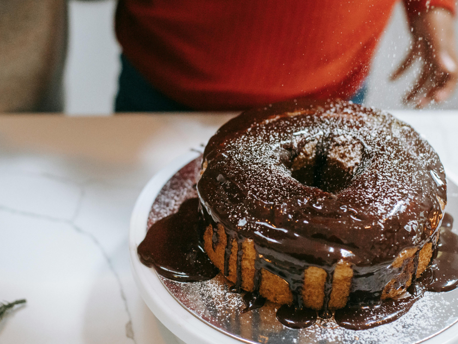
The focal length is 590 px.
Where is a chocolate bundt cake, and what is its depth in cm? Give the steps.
Pixel: (320, 202)
Edge pixels: (198, 193), (442, 212)
Apparent span = √((442 − 198)² + (212 − 193)²) = 245 px
True span ≈ 23.5 cm
Distance = focal length × true span ÷ apparent span = 590 × 23.5 ÷ 245 = 56.6 cm
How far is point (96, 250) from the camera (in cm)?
72.1
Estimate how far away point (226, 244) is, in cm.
57.0
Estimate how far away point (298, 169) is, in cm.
66.2
